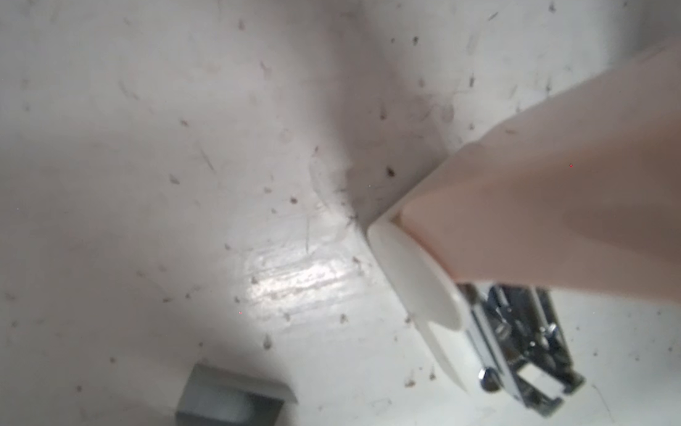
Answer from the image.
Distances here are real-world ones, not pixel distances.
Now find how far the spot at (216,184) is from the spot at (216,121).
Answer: 0.5 inches
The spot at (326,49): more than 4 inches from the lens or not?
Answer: no
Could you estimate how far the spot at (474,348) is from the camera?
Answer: 4.0 inches
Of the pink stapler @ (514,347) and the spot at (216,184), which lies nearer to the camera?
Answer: the spot at (216,184)
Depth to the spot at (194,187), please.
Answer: 3.1 inches
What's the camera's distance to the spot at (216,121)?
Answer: 3.0 inches
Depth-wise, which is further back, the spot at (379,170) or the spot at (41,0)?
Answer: the spot at (379,170)
